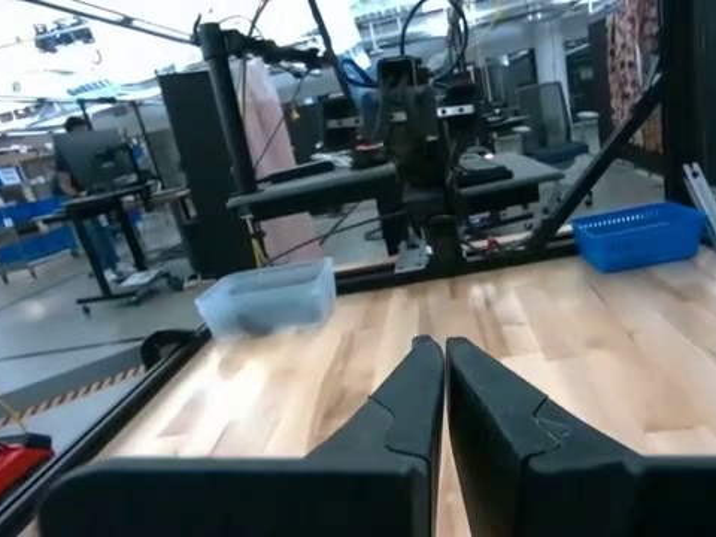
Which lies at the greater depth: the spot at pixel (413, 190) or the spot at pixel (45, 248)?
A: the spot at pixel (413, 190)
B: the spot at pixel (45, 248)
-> B
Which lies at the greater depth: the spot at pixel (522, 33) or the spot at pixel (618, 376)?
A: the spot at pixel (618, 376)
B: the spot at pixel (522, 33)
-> B
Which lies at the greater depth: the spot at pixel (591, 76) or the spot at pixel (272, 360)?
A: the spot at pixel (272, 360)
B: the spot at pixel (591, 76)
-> B
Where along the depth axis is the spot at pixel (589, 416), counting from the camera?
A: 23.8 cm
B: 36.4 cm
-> B
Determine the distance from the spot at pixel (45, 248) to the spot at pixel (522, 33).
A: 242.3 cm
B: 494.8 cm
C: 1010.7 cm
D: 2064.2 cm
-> B
